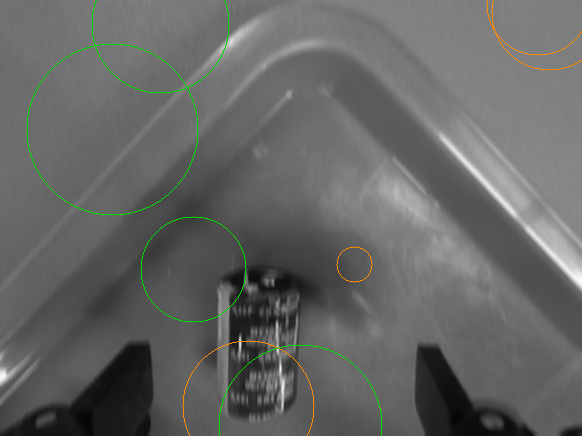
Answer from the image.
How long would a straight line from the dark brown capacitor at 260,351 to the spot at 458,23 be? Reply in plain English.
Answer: Around 0.135 m.
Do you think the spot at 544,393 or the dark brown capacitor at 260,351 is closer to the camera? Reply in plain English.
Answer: Pretty sure it's the dark brown capacitor at 260,351.
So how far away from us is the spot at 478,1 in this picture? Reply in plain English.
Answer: That's 0.155 m.
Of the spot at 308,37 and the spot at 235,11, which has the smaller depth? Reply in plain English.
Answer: It's the spot at 308,37.
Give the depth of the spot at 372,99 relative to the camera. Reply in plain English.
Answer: Maybe 0.145 m.
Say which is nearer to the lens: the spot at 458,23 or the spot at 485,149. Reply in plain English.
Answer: It looks like the spot at 485,149 is nearer.
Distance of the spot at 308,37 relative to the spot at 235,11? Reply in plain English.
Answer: Around 0.042 m, point to point.
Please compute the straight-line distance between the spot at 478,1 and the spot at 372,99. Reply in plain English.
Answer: 0.057 m
